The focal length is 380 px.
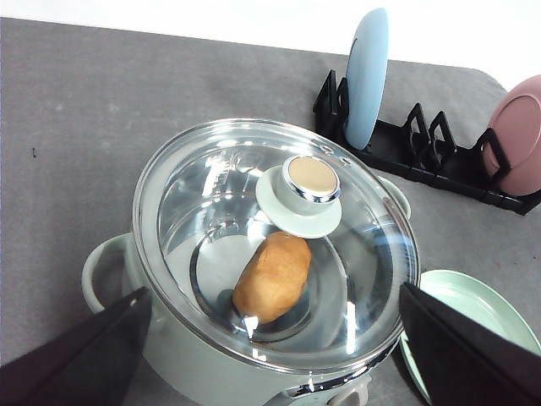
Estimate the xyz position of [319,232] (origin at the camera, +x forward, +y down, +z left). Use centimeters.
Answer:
(28.1, 2.1, -3.1)

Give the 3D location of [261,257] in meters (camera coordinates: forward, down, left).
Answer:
(0.336, 0.047, 0.014)

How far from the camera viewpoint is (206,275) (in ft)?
1.255

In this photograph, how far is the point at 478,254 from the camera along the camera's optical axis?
1.932ft

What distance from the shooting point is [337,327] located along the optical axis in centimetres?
37.7

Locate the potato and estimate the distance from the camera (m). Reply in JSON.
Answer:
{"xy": [272, 277], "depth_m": 0.326}

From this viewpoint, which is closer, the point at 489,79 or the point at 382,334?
the point at 382,334

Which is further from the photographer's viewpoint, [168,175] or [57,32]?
[57,32]

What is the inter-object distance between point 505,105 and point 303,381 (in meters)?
0.626

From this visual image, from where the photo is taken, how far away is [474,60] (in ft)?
3.329

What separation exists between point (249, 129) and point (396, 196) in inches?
6.84

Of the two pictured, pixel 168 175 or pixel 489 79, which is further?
pixel 489 79

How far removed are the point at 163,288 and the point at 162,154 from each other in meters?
0.119

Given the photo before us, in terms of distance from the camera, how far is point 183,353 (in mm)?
267

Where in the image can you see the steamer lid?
[270, 228]

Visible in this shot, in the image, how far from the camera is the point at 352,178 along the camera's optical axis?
38.4 centimetres

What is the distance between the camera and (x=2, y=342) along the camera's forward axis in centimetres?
32.5

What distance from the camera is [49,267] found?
0.378 metres

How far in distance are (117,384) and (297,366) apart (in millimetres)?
165
